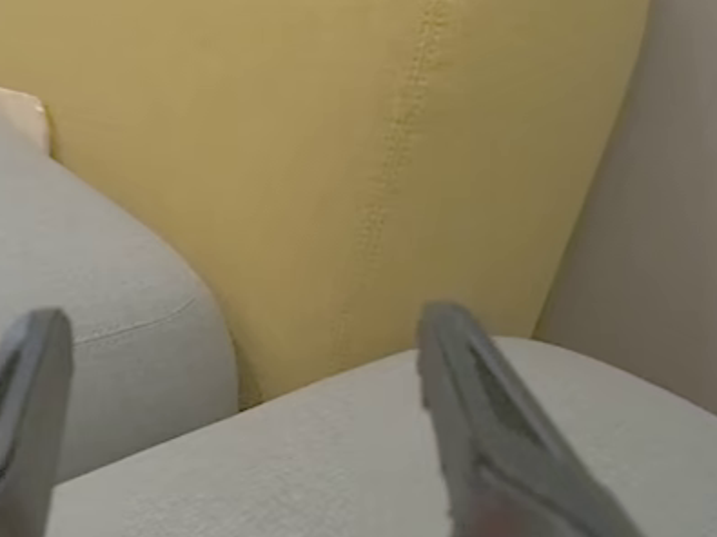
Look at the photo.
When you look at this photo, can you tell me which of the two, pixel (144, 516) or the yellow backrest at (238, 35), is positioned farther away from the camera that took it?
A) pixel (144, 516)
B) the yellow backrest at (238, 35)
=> B) the yellow backrest at (238, 35)
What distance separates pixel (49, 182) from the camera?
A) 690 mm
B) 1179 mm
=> A) 690 mm
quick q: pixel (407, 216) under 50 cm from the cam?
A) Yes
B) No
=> B) No
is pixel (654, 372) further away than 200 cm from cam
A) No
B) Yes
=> A) No
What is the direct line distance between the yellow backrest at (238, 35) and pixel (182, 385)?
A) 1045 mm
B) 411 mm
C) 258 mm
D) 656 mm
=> C) 258 mm
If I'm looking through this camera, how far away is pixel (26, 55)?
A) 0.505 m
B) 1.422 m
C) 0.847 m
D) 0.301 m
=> C) 0.847 m
